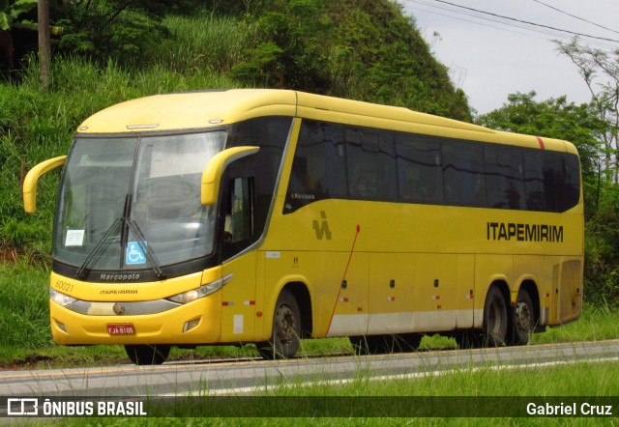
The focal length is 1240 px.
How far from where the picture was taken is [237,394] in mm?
9508

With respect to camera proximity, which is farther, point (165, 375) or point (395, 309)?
point (395, 309)

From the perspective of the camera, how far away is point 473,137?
72.2 ft

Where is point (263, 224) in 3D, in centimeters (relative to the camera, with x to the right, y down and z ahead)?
(-59, 14, 1598)

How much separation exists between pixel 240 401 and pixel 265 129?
7.65m

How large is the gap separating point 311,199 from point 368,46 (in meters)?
27.4

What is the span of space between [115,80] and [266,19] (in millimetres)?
6752

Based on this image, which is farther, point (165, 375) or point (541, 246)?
point (541, 246)

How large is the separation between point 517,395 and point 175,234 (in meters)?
6.12

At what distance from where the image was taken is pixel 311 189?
1714cm

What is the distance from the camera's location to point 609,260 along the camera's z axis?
115 feet

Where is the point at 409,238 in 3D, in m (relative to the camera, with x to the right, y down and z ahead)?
(1.59, 0.39, 19.62)

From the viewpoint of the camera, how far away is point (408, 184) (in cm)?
1967

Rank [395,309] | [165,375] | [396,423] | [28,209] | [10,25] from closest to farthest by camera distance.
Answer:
1. [396,423]
2. [165,375]
3. [28,209]
4. [395,309]
5. [10,25]

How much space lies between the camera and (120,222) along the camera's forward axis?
15477 millimetres

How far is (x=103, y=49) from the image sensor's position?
30797 millimetres

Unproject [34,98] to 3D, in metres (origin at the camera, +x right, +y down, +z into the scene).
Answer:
(-6.02, -2.53, 27.08)

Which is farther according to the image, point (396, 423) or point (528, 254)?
point (528, 254)

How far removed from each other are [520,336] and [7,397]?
47.2 ft

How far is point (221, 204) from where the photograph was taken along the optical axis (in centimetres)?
1534

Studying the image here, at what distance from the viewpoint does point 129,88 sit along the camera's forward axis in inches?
1124

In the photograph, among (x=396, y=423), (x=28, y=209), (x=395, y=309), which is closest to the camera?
(x=396, y=423)

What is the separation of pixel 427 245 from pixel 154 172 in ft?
19.7
